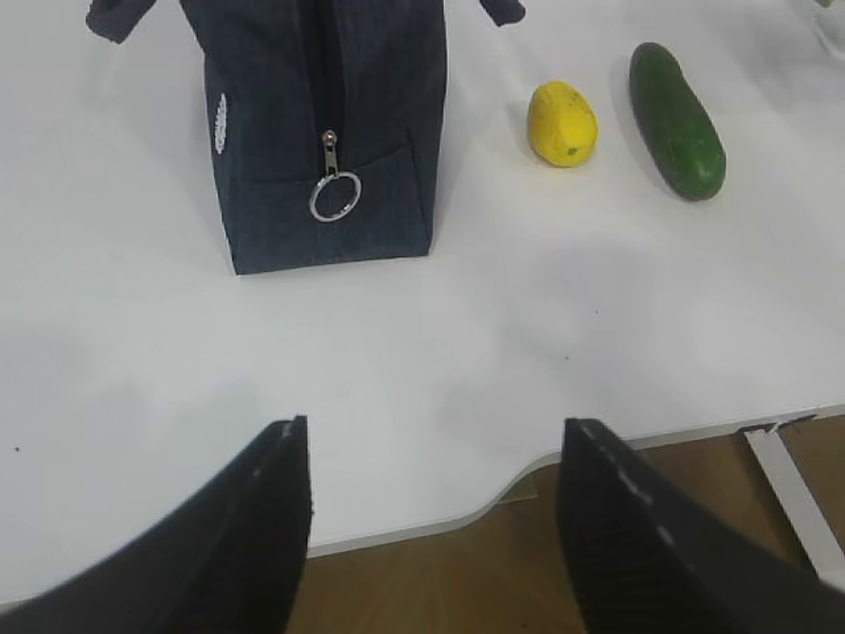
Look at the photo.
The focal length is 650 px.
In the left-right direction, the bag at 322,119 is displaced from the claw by 2 inches left.
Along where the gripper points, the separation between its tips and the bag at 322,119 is 10 inches.
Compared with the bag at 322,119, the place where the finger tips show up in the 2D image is lower.
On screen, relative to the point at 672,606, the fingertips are higher.
